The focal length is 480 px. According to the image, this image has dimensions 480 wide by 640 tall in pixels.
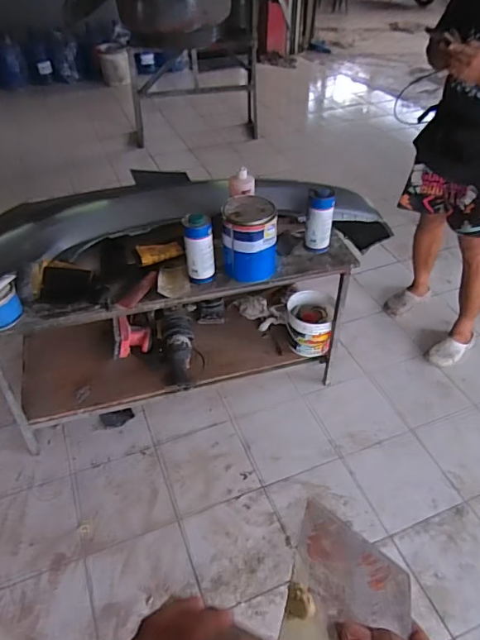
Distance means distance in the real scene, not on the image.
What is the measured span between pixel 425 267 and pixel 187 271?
115.3 centimetres

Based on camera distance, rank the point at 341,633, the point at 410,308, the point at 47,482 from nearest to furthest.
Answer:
the point at 341,633, the point at 47,482, the point at 410,308

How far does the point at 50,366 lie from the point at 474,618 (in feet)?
4.952

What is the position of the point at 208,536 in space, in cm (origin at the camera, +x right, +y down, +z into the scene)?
(-9.5, 66.2, 147.2)

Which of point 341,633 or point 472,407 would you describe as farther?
point 472,407

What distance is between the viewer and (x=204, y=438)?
1.729m

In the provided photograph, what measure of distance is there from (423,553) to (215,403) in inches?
33.01

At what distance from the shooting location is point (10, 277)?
4.399 ft

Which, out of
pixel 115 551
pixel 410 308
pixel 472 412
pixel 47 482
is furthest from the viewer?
pixel 410 308

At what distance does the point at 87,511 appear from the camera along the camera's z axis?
152.9cm

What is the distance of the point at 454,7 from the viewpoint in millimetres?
1510

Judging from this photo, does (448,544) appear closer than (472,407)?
Yes

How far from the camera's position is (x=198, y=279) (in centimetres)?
144.7

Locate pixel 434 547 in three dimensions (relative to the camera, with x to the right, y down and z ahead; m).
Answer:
(0.583, 0.685, 1.447)

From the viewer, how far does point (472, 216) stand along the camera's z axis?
1666mm

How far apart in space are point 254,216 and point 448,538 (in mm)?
1130

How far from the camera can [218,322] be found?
1.944 m

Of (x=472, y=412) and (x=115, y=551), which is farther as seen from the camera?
(x=472, y=412)

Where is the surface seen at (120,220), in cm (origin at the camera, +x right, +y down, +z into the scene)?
(-39.7, -33.1, 159.6)

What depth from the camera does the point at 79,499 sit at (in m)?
1.555

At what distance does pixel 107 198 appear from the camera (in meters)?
1.613

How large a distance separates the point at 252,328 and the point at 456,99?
3.428 feet

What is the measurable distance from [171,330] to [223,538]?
0.742 metres
